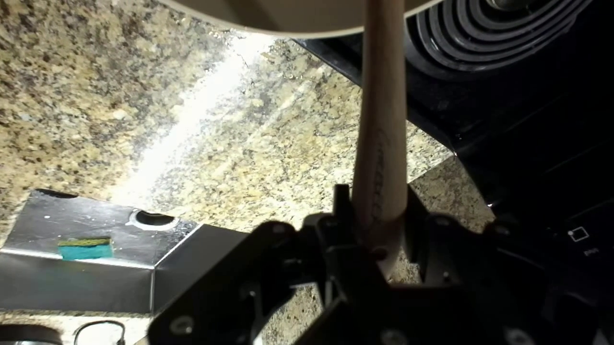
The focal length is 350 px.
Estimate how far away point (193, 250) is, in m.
0.94
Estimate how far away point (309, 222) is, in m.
0.14
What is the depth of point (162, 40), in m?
0.35
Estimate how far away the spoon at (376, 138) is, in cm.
13.9
